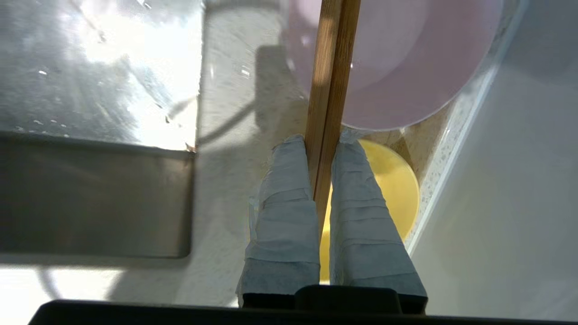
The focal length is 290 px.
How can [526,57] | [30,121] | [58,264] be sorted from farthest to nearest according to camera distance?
[30,121]
[58,264]
[526,57]

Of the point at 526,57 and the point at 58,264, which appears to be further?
the point at 58,264

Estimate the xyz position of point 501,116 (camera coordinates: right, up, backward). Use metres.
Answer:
(0.135, 0.030, -0.184)

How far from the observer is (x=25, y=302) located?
0.25 meters

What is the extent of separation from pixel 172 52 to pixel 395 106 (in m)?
0.31

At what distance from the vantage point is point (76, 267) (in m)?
0.25

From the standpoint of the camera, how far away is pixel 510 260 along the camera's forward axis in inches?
6.83

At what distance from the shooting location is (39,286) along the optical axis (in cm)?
24.8

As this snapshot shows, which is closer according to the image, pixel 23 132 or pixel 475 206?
pixel 475 206

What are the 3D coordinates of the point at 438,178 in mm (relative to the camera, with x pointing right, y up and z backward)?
(109, -11, -214)

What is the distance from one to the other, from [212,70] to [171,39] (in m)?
0.22

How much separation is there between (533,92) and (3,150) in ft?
1.85

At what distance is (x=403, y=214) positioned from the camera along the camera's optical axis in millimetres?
228

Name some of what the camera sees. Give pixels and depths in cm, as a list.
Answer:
- yellow bowl [393, 185]: 21.7 cm
- pink bowl [397, 68]: 19.2 cm
- counter [230, 149]: 22.1 cm

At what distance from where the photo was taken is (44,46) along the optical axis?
0.35 meters

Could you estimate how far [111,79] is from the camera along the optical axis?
0.38 metres

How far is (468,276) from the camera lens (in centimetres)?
19.9

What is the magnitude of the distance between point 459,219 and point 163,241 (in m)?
0.26
